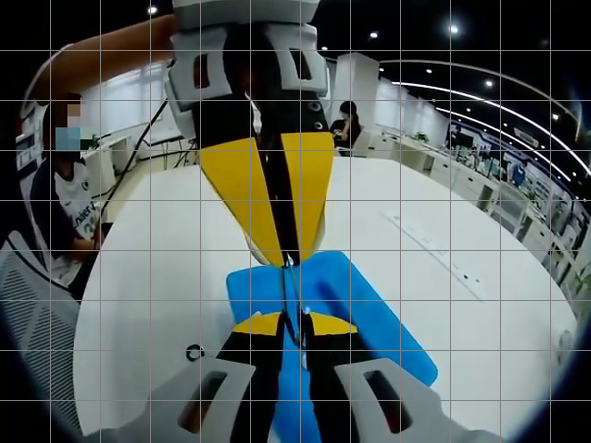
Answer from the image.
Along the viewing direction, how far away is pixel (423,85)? 3.31m
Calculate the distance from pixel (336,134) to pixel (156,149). 3.79m
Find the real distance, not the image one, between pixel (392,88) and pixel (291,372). 5.75m
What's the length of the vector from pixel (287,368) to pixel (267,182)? 0.16m
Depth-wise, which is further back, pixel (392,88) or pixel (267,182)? Pixel (392,88)
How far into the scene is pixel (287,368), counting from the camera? 0.14m
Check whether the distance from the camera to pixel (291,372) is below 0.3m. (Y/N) Y
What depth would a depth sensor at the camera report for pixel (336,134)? 2.13m
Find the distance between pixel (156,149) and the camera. 3.25m
